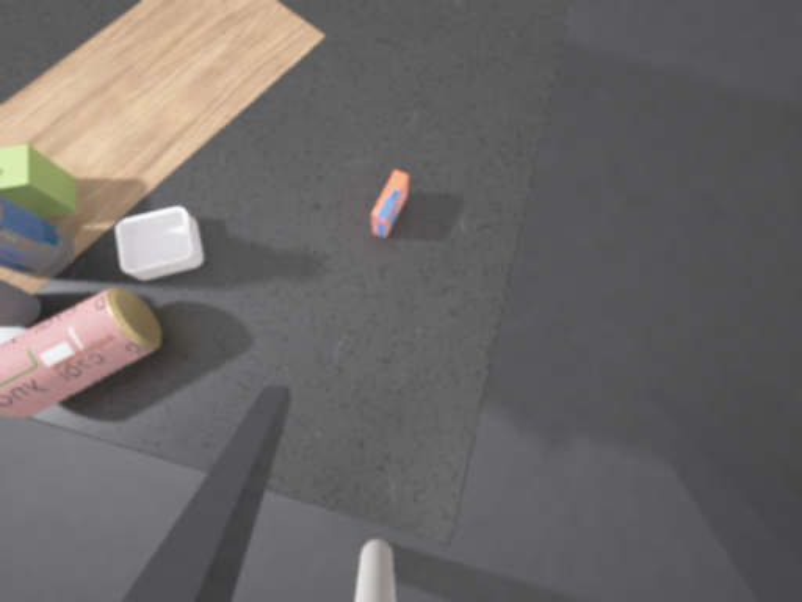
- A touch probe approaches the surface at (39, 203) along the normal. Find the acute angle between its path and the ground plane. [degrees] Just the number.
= 0
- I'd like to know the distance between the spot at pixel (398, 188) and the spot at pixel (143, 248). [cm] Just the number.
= 27.6
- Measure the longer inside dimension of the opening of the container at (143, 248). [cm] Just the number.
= 6.3
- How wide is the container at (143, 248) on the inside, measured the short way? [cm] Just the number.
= 5.3
